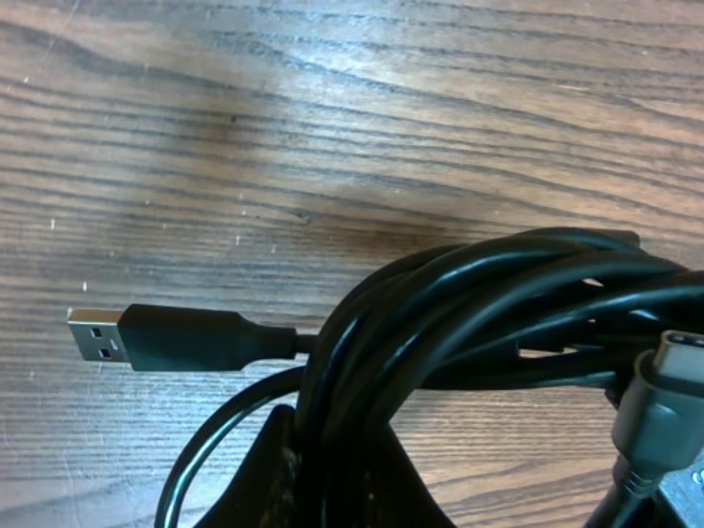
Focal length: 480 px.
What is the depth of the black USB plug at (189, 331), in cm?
12.4
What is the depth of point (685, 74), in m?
0.180
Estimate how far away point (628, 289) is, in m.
0.088
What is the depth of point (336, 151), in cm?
16.4
